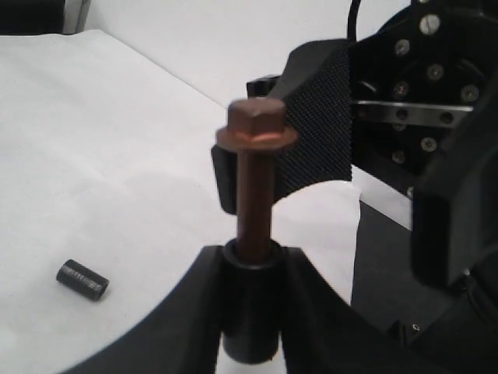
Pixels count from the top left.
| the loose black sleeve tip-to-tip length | 3 centimetres. |
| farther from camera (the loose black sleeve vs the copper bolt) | The loose black sleeve. |
